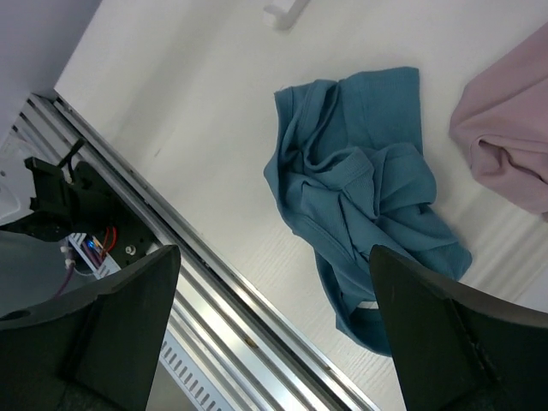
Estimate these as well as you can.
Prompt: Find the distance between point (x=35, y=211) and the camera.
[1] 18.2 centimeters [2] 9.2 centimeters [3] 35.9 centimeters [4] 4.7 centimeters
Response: [3]

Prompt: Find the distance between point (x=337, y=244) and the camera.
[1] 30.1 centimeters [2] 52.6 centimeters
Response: [1]

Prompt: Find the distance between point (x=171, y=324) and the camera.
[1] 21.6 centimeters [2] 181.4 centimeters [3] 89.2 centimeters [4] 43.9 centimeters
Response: [4]

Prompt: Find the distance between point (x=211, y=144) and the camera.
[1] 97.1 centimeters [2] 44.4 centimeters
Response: [2]

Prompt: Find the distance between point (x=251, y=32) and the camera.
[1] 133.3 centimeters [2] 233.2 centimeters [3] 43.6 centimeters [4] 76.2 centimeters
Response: [3]

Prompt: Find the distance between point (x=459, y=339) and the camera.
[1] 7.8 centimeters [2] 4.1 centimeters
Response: [1]

